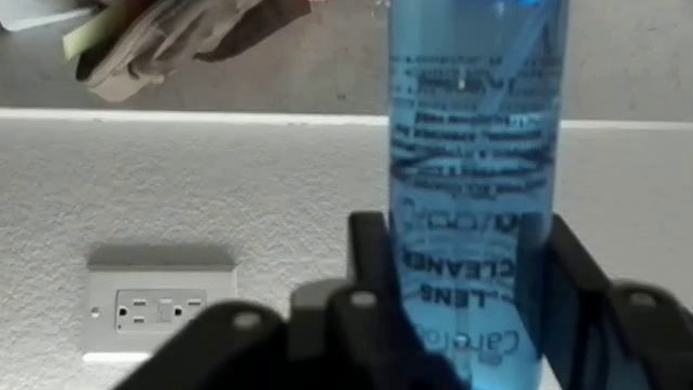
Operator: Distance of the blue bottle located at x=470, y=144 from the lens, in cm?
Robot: 13.8 centimetres or so.
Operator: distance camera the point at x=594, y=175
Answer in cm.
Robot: It's 67.2 centimetres away.
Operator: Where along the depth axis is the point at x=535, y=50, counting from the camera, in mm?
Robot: The camera is 136 millimetres from the point at x=535, y=50.
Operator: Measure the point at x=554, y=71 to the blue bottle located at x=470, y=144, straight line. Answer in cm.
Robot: They're about 2.0 centimetres apart.
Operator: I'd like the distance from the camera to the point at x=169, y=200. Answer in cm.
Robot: I'd say 61.0 centimetres.
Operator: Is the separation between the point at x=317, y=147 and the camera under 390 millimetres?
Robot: nope
